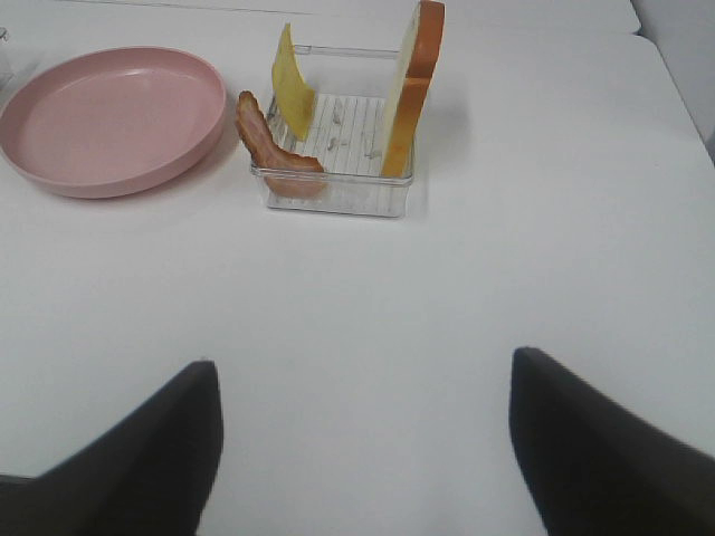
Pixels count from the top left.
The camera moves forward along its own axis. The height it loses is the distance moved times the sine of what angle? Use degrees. ~52°
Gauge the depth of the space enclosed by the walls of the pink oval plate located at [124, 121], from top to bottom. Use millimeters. ~22 mm
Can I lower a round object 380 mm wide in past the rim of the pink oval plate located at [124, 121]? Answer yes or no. no
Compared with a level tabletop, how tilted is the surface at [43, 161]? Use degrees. ~15°
